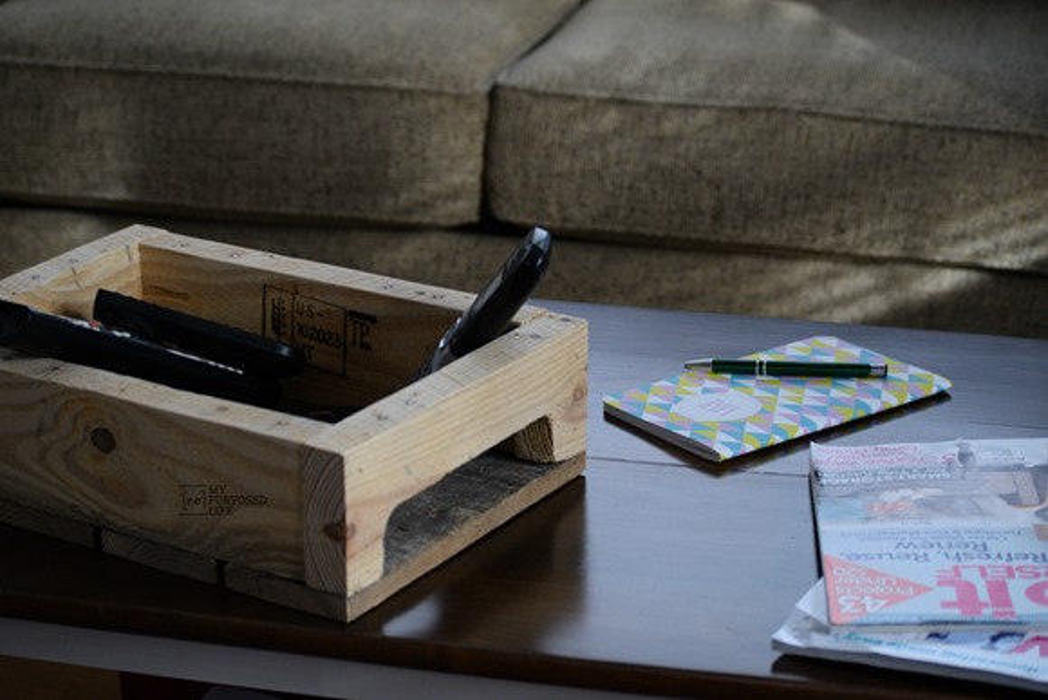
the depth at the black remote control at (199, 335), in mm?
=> 1646 millimeters
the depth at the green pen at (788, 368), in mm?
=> 1780 millimeters
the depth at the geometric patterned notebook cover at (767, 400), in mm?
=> 1737 millimeters
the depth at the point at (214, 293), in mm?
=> 1724 millimeters
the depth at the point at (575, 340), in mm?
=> 1609 millimeters
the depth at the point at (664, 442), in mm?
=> 1692 millimeters
